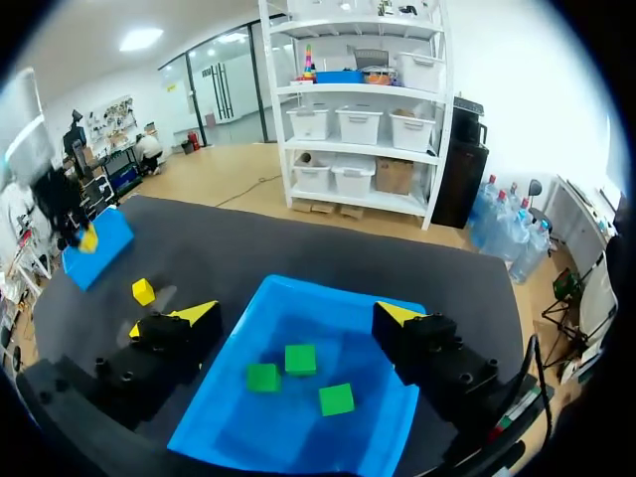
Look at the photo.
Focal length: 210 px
- What depth does the camera see the surface at (289, 141) at?
[A] 6.4 m
[B] 3.0 m
[C] 1.4 m
[D] 13.6 m
- C
- Quick one: depth of the surface at (229, 90)?
[A] 2.8 m
[B] 6.1 m
- A
- Tell me the distance from the viewpoint to the surface at (287, 233).
[A] 0.6 m
[B] 0.4 m
[C] 0.2 m
[D] 1.0 m
- B
- What is the distance between the surface at (430, 234) and the surface at (229, 90), measured point to point?
[A] 3.5 m
[B] 7.0 m
- A
- Depth to the surface at (373, 262), please.
[A] 2.8 m
[B] 0.6 m
[C] 1.4 m
[D] 0.3 m
- D
- Need the farther of the surface at (430, 234) and the surface at (154, 85) from the camera.
[A] the surface at (154, 85)
[B] the surface at (430, 234)
- A
- Measure the surface at (154, 85) to the surface at (287, 233), straight line.
[A] 4.8 m
[B] 10.2 m
- A
- At what distance from the camera does the surface at (422, 115) appear?
[A] 1.2 m
[B] 0.6 m
- A
